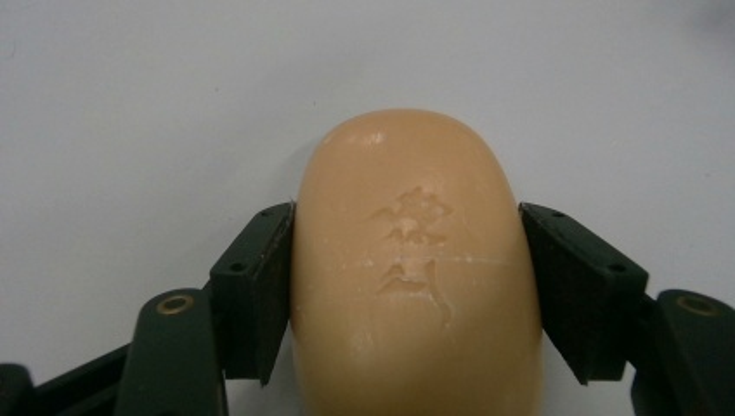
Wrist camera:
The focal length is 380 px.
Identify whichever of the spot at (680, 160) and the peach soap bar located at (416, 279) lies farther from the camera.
the spot at (680, 160)
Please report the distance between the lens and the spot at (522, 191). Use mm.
approximately 122 mm
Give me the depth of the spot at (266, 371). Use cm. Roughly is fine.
approximately 7 cm
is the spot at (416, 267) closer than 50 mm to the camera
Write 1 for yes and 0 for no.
0
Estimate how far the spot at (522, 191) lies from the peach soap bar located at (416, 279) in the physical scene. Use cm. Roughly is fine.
approximately 7 cm
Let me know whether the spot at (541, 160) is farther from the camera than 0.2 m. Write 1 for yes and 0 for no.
0
